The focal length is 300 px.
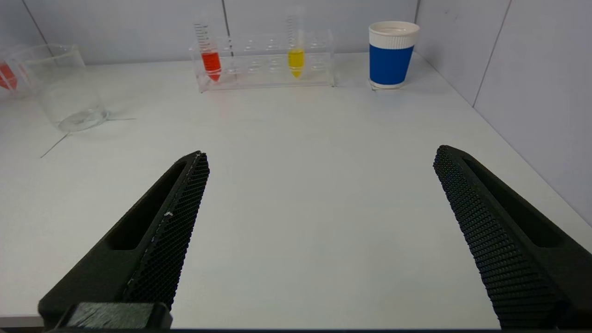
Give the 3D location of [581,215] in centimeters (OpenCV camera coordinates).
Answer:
(26.3, 4.6, 27.4)

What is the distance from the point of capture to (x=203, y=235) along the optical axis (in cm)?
27.6

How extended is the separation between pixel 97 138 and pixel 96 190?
126mm

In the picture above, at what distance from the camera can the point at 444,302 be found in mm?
215

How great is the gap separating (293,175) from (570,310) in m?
0.284

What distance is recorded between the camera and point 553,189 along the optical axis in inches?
11.86

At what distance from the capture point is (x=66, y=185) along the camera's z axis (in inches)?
13.51

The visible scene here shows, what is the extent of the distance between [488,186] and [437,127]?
0.336 meters

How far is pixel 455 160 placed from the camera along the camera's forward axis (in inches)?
4.30

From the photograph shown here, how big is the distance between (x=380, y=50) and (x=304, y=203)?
0.295 meters

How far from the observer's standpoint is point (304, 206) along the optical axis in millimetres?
299

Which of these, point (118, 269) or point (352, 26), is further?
point (352, 26)

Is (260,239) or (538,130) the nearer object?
(260,239)

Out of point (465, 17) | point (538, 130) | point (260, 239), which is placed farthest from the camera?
point (465, 17)

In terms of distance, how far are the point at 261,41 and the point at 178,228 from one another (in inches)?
25.10

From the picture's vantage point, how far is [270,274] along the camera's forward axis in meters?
0.241

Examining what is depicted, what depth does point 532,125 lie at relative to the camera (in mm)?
329

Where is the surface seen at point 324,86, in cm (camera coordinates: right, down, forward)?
(4.9, -13.9, 52.4)

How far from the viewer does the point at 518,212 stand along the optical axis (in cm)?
8.7

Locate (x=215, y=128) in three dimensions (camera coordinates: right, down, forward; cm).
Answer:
(-11.4, -5.3, 42.9)

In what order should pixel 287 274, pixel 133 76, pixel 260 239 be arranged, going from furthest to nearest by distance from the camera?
pixel 133 76 → pixel 260 239 → pixel 287 274

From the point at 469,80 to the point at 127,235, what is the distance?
1.658 feet

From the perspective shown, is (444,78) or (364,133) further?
(444,78)
